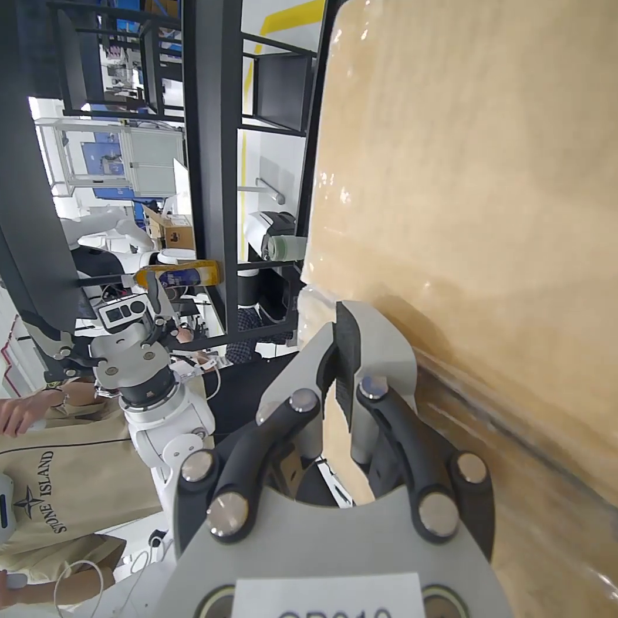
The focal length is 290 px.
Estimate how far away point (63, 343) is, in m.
0.258
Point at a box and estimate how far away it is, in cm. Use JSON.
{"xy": [176, 229], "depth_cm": 128.1}
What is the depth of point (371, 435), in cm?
8.3
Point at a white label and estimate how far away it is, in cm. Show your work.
Position in the image: (370, 595)
Edge pixels: (235, 595), (421, 595)
Size in pixels = 421 - 235 = 186 px
Actual size ~ 3.4 cm
Distance = focal length * actual size / size in pixels = 290 * 3.4 / 186 = 5.3 cm
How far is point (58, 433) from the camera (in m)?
0.624
